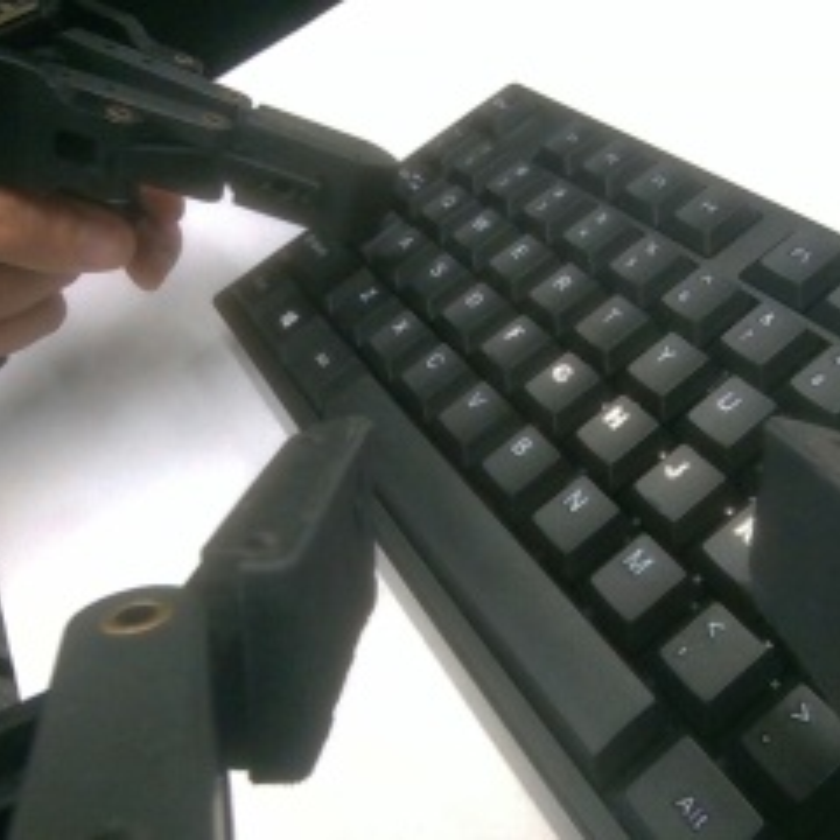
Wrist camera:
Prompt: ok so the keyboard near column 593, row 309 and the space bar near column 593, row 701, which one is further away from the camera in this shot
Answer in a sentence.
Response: The keyboard is deeper.

